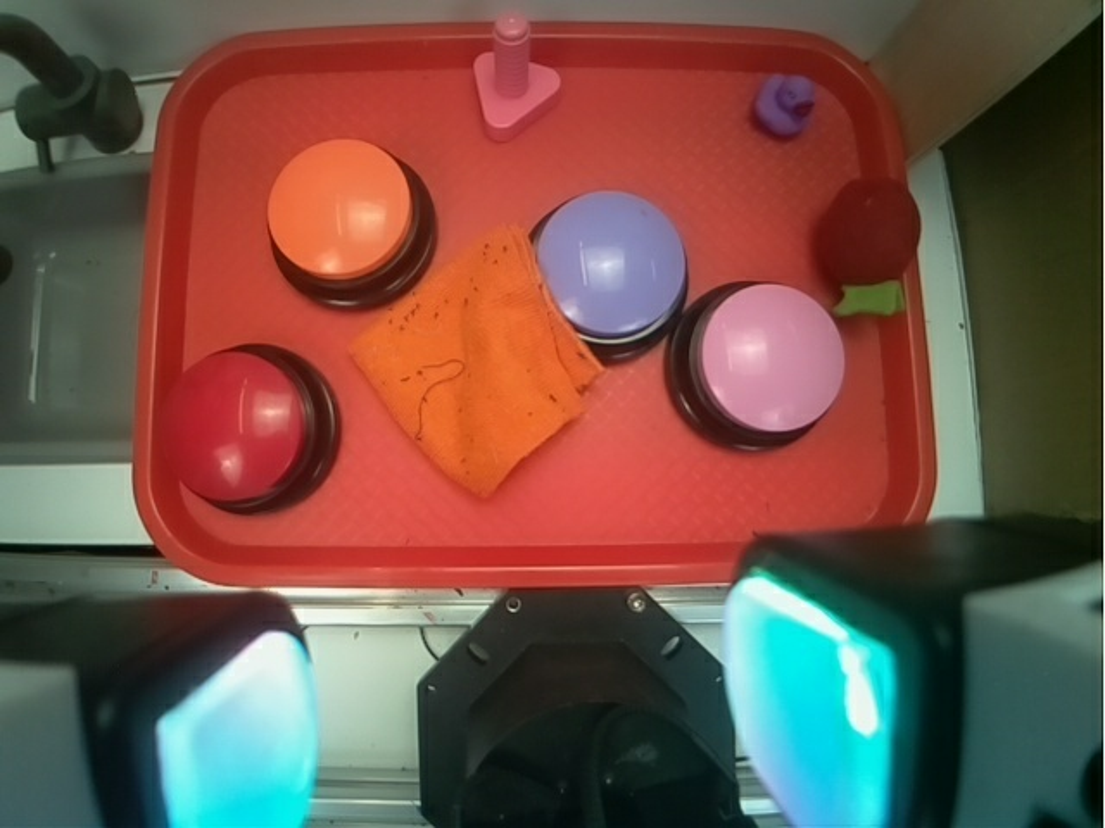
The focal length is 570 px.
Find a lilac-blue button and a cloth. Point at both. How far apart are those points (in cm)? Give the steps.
Lilac-blue button: at (612, 259), depth ≈ 27.2 cm
Cloth: at (473, 361), depth ≈ 26.8 cm
Difference across the image ≈ 8.2 cm
Depth difference = 27.2 - 26.8 = 0.4 cm
Total distance = √(difference across the image² + depth difference²) = √(8.2² + 0.4²) = 8.2 cm
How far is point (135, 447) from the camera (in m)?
0.280
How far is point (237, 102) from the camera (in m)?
0.315
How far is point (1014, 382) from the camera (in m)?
0.288
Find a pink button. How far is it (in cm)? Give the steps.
Location: (772, 349)
Opposite edges: (771, 285), (771, 432)
Size in the image = 432 - 285 = 147 px
Real size ≈ 7.0 cm
Distance from the camera = focal length × real size / size in the image = 570 × 7.0 / 147 = 27.1 cm
